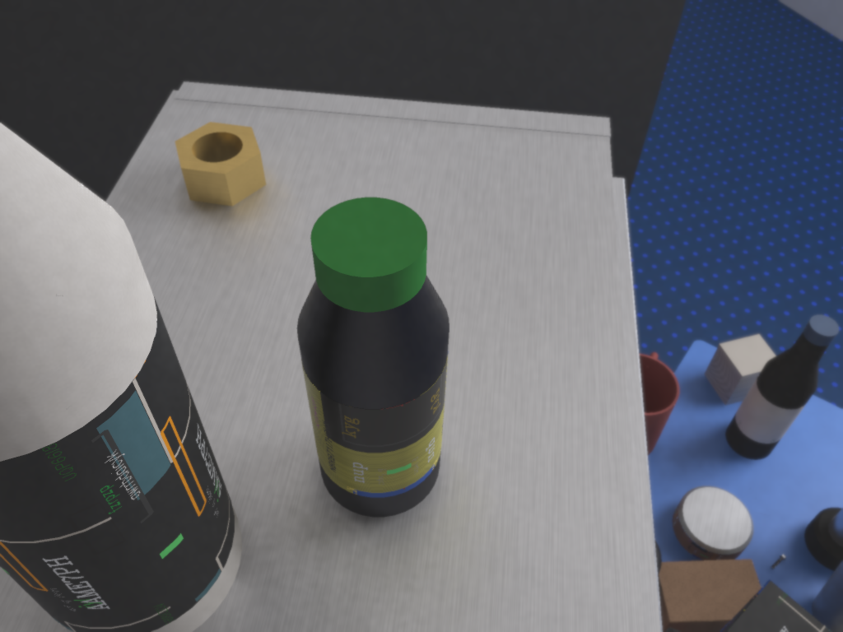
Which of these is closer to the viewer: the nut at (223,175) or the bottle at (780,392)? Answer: The nut
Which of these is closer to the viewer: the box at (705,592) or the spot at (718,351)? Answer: The box at (705,592)
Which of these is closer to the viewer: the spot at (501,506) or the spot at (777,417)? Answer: The spot at (501,506)
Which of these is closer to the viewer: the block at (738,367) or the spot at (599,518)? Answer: The spot at (599,518)
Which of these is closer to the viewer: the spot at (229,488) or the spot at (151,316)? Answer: The spot at (151,316)
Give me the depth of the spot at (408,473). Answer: 24.7 cm
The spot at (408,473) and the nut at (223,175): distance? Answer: 18.6 cm
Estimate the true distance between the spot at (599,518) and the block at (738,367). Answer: 78.1 cm
